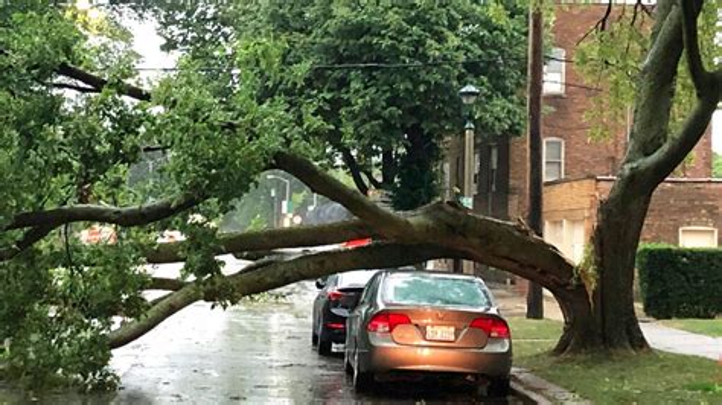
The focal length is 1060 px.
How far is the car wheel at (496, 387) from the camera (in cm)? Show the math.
Edge pixels: (486, 387), (509, 387)
Physical size ≈ 28.8 cm
Apparent size = 509 - 486 = 23 px
Depth = focal length · physical size / apparent size = 1060 · 28.8 / 23 = 1327.3 cm
